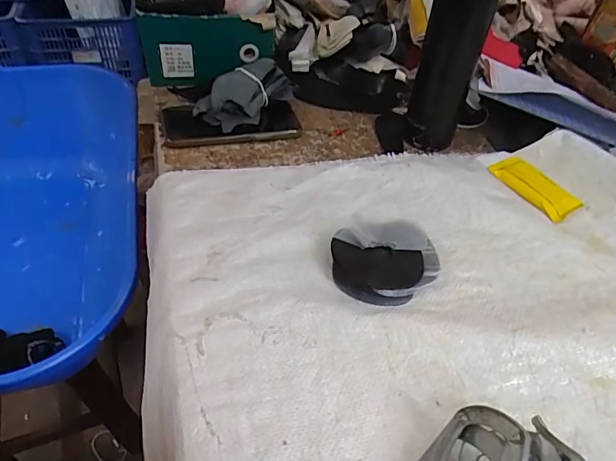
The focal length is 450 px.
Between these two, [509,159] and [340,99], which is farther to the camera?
[340,99]

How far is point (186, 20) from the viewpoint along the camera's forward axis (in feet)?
1.875

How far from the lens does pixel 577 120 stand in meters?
0.571

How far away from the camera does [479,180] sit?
1.712 ft

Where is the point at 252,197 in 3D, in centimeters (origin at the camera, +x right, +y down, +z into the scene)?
(-5.9, -3.5, 47.7)

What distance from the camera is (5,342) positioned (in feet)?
1.963

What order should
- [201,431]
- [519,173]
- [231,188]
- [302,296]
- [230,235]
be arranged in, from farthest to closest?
[519,173] > [231,188] > [230,235] > [302,296] > [201,431]

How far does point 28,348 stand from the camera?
0.568 meters

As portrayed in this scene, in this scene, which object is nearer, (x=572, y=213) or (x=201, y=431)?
(x=201, y=431)

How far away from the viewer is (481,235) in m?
0.471

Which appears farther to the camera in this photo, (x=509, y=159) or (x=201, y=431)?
(x=509, y=159)

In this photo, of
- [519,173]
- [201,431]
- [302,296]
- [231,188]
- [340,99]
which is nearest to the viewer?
[201,431]

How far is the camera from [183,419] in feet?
1.025

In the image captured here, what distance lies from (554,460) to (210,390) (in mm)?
222

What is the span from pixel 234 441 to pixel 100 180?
0.674m

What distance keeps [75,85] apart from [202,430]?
689 mm

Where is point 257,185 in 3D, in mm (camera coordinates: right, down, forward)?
(-54, -48, 489)

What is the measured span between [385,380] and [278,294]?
0.113 m

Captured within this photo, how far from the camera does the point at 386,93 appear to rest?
2.165 feet

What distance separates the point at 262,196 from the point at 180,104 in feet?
0.700

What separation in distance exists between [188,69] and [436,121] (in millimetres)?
333

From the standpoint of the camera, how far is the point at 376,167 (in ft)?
1.748

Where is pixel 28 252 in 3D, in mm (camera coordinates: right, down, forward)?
(-450, 36, 733)
